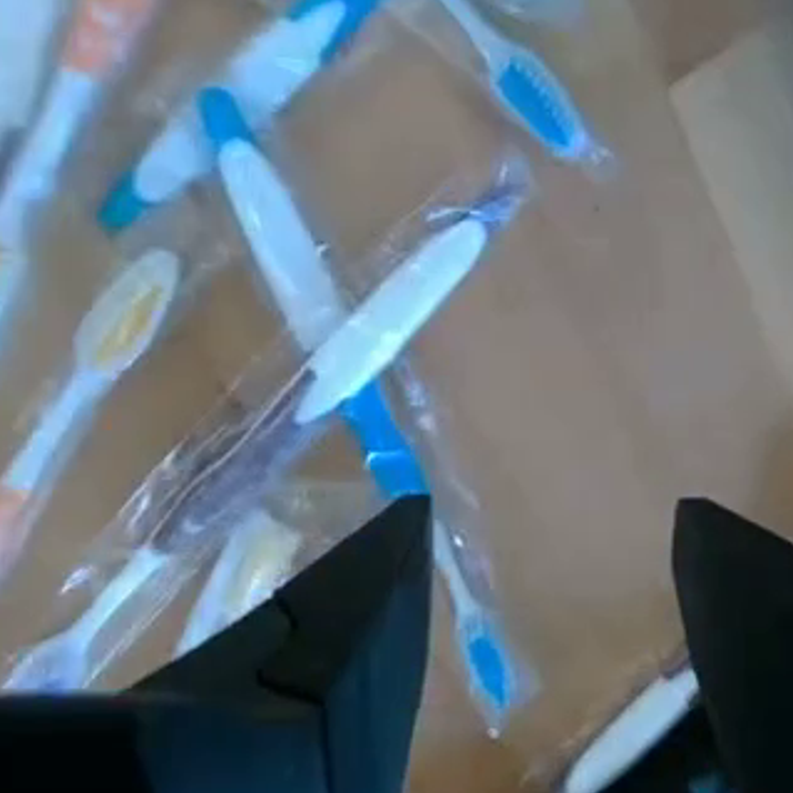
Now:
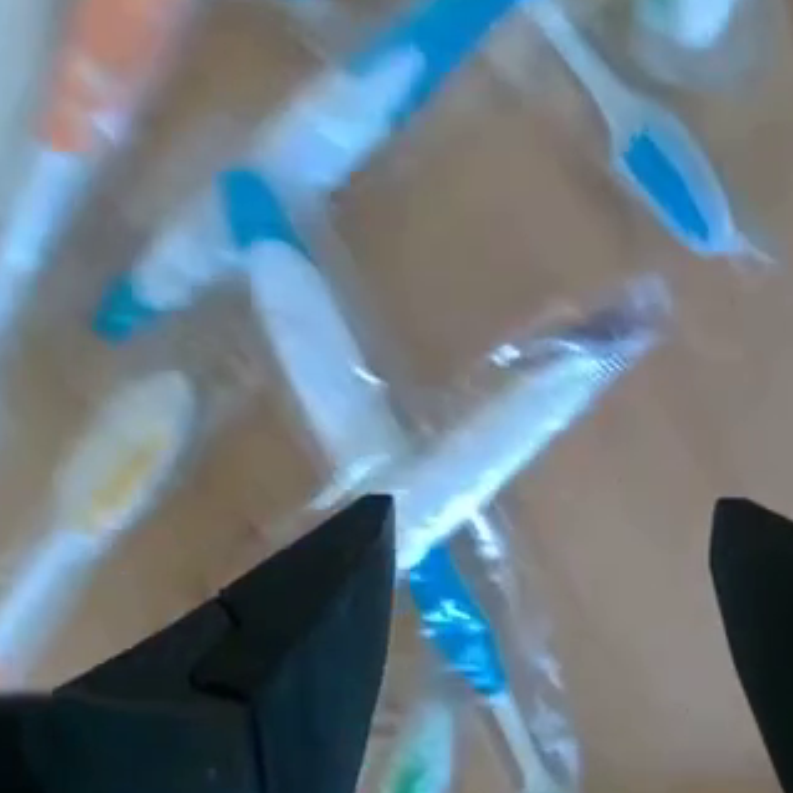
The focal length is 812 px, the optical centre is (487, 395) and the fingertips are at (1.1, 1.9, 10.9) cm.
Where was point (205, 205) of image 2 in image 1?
[186, 117]
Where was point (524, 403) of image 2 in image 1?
[431, 264]
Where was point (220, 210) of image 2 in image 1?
[198, 120]
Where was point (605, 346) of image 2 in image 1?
[491, 220]
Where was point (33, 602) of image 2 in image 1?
[60, 436]
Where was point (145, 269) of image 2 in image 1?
[141, 168]
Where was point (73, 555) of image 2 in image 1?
[90, 394]
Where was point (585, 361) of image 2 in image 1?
[476, 231]
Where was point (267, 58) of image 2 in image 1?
[226, 9]
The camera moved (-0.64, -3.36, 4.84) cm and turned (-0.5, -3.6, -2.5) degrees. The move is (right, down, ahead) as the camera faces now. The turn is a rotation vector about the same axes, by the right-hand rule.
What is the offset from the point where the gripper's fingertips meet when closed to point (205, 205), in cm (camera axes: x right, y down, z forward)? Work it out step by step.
In image 1: (186, 117)
Lens distortion: small
Without the rotation = (186, 117) rotated by (0.5, 3.6, 2.5) degrees = (254, 103)
Parallax in y = 103 − 205 = -102 px
Pixels from centre = 103 − 395 = -292 px
Depth = (focal length × move down − pixels from centre × move ahead) / parallax = (812 × (-3.36) − (-292) × 4.84) / (-102) = (-2728.32 − (-1413.28)) / (-102) = -1315.04 / (-102) = 12.9 cm
Right of the camera = (x − centre x) × depth / focal length = (205 − 487) × 12.9 / 812 = -4.5 cm
Down from the camera = (y − centre y) × depth / focal length = (205 − 395) × 12.9 / 812 = -3.0 cm
From the fingertips = (right, down, depth) − fingertips = (-4.5, -3.0, 12.9) − (1.1, 1.9, 10.9) = (-5.6, -4.9, 2.0) cm
Would the fingertips close on that exact spot? no
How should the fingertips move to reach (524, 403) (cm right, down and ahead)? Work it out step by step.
In image 1: (431, 264)
Lens distortion: small
Without the rotation = (431, 264) rotated by (0.5, 3.6, 2.5) degrees = (488, 256)
Parallax in y = 256 − 403 = -147 px
Pixels from centre = 256 − 395 = -139 px
Depth = (focal length × move down − pixels from centre × move ahead) / parallax = (812 × (-3.36) − (-139) × 4.84) / (-147) = (-2728.32 − (-672.76)) / (-147) = -2055.56 / (-147) = 14.0 cm
Right of the camera = (x − centre x) × depth / focal length = (524 − 487) × 14.0 / 812 = 0.6 cm
Down from the camera = (y − centre y) × depth / focal length = (403 − 395) × 14.0 / 812 = 0.1 cm
From the fingertips = (right, down, depth) − fingertips = (0.6, 0.1, 14.0) − (1.1, 1.9, 10.9) = (-0.5, -1.8, 3.1) cm
Would the fingertips close on that exact spot? no
